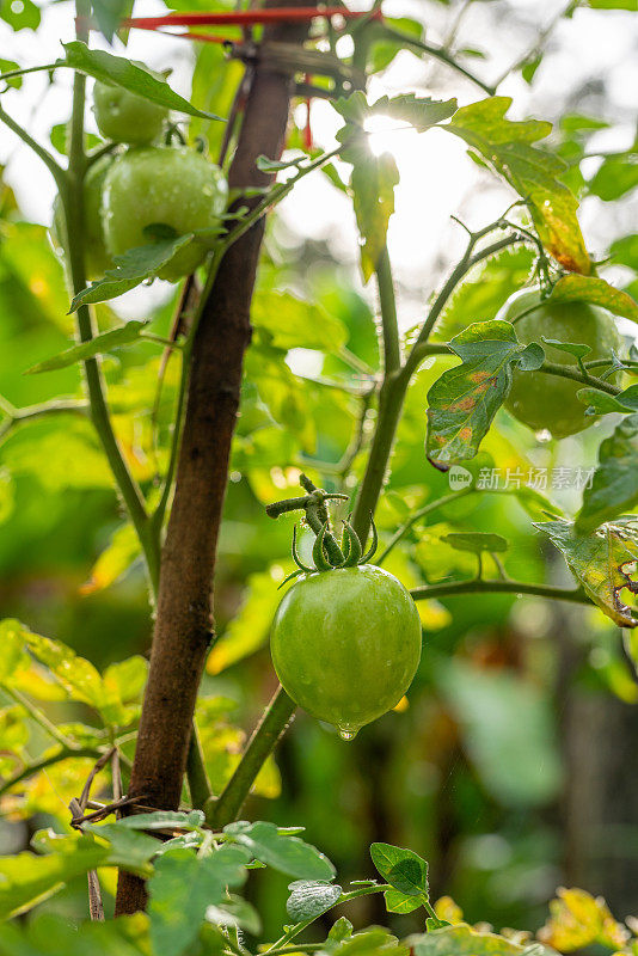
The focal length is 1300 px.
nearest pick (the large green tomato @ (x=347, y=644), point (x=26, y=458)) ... large green tomato @ (x=347, y=644)
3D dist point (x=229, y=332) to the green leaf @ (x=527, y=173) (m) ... 0.131
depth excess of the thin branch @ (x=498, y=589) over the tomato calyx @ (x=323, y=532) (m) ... 0.078
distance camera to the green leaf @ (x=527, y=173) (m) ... 0.442
